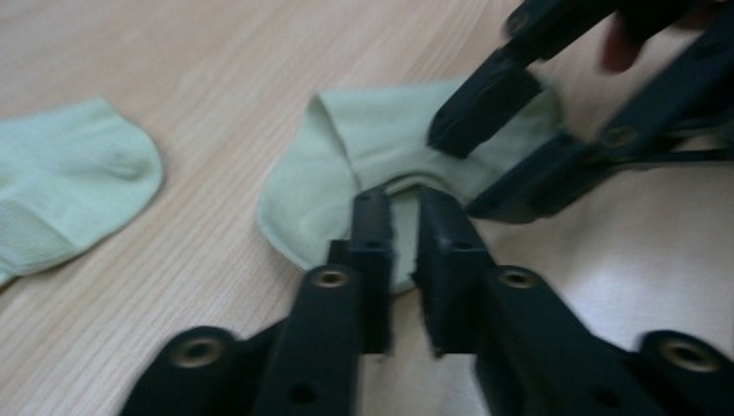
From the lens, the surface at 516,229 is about 14.3cm away.
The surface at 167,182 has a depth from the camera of 16.4cm.
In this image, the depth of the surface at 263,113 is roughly 18.3cm.
